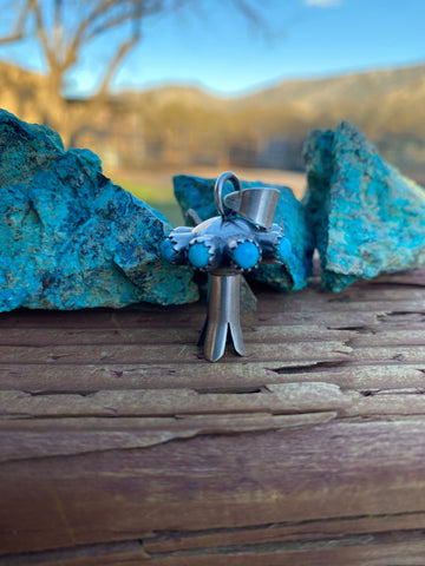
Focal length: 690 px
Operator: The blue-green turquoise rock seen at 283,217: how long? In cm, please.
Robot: Taking its longest dimension, the blue-green turquoise rock seen at 283,217 measures about 4.1 cm.
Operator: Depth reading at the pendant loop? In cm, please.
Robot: Along the camera's viewing axis, the pendant loop is 13.5 cm out.
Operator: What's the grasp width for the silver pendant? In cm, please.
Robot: The silver pendant is approximately 2.3 cm in width.
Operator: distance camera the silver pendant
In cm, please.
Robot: The camera's distance to the silver pendant comes out to 13.1 cm.
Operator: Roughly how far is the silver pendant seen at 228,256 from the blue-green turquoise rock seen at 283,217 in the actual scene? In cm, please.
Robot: The silver pendant seen at 228,256 and the blue-green turquoise rock seen at 283,217 sit about 4.6 cm from each other.
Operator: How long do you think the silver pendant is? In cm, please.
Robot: In real life, the silver pendant is about 3.6 cm long.
